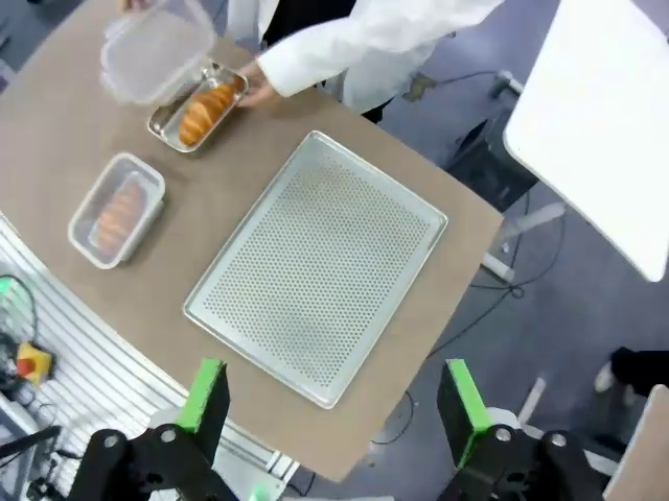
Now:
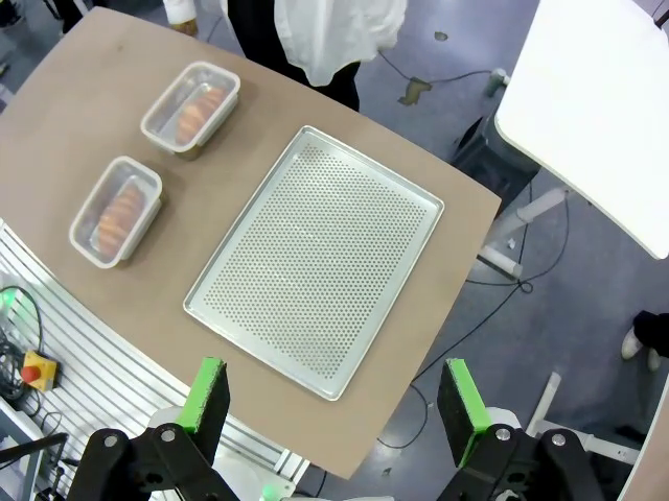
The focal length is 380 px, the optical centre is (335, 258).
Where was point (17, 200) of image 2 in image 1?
[14, 190]
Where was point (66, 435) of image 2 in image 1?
[60, 428]
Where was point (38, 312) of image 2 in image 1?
[33, 303]
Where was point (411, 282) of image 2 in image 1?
[410, 295]
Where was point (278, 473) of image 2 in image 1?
[269, 472]
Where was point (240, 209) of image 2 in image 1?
[244, 213]
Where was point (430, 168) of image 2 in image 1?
[436, 181]
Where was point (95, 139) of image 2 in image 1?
[96, 131]
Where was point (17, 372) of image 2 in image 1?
[11, 361]
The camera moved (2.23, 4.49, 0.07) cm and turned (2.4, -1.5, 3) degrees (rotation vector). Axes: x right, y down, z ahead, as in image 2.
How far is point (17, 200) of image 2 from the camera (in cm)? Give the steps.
Same point in image 1: (14, 190)
Lens distortion: too large to triangulate
Estimated depth ≈ 63.6 cm
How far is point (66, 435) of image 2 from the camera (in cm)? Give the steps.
Same point in image 1: (60, 428)
Lens distortion: too large to triangulate
Estimated depth ≈ 63.5 cm
